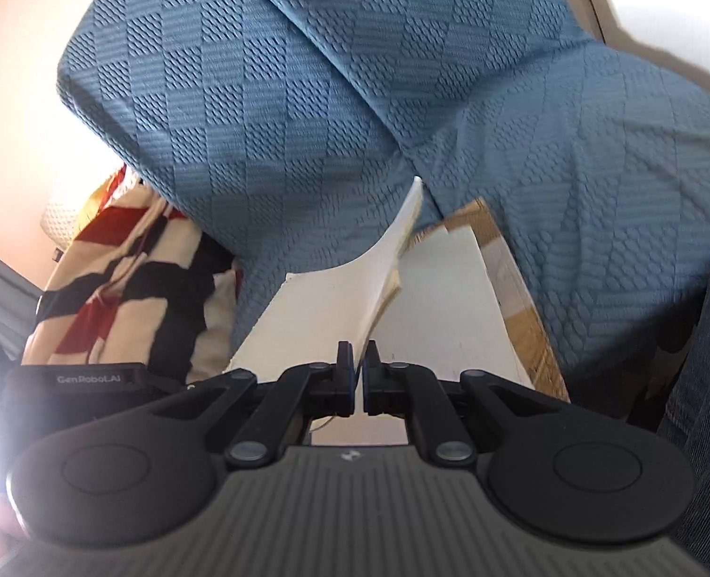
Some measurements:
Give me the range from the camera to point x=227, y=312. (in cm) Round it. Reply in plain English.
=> The z-distance from the camera to point x=227, y=312 is 54 centimeters.
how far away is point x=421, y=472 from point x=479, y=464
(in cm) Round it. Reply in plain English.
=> Point x=421, y=472 lies at a distance from point x=479, y=464 of about 1 centimeter.
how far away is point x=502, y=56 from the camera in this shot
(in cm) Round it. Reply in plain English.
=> Looking through the camera, point x=502, y=56 is about 37 centimeters away.
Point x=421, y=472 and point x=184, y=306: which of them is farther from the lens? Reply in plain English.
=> As for point x=421, y=472 and point x=184, y=306, the farther away is point x=184, y=306.
